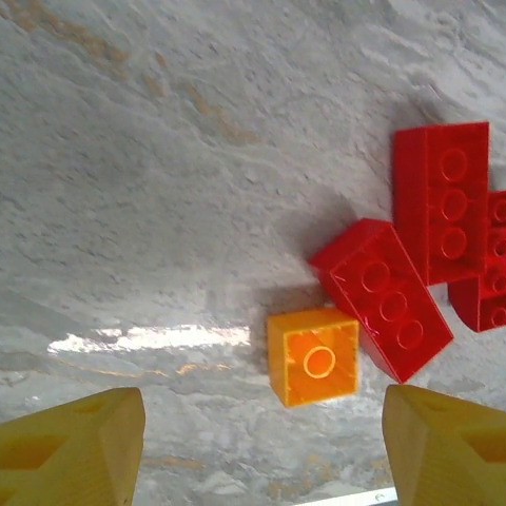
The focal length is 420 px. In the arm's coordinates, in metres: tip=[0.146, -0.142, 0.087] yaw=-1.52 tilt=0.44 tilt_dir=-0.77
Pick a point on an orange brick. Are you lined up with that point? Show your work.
Orange brick: at (313, 357)
Where the gripper would land: (199, 314)
Error right in the picture ≈ 0.042 m
Error up in the picture ≈ -0.017 m
Picture right, in the arm's axes = (cos(yaw), sin(yaw)) = (cos(-1.52), sin(-1.52)) = (0.051, -0.999)
Picture up, in the arm's axes = (-sin(yaw), cos(yaw)) = (0.999, 0.051)
Move = error right * picture right + error up * picture up = 0.042 * (0.051, -0.999) + (-0.017) * (0.999, 0.051) = (-0.015, -0.043) m
New position = tip + move = (0.146, -0.142) + (-0.015, -0.043) = (0.131, -0.185) m
Length of the move = sqrt((-0.015)^2 + (-0.043)^2) = 0.046 m
Lined up (within 0.02 m)? 0.046 >= 0.02, so no
